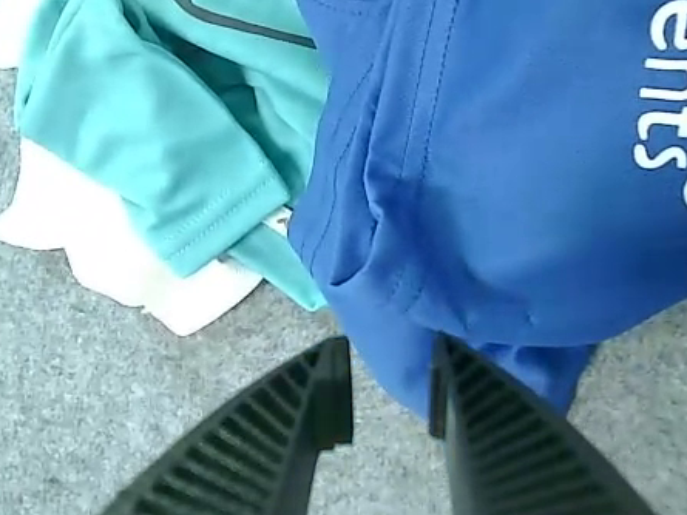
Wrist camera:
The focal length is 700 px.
camera to the point at (659, 471) longer than camera to the point at (604, 68)? Return JSON.
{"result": true}
How far off is the point at (536, 116) from whoever took this picture? [millimetres] Return JSON.
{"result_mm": 188}
Tell me: the point at (53, 96) or the point at (209, 366), which is nearer the camera? Return JSON.
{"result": "point at (53, 96)"}
Can you tell how far the point at (122, 435) is from the camera? [millimetres] Return JSON.
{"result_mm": 323}
Quick one: depth of the point at (405, 272)? [millimetres] Return JSON.
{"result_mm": 186}
What's the length of the vector from the point at (659, 471) to the point at (604, 68)? [millimetres] Return JSON.
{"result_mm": 133}
How far is the point at (405, 272) located from the point at (536, 116)? [millimetres] Return JSON.
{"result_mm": 56}
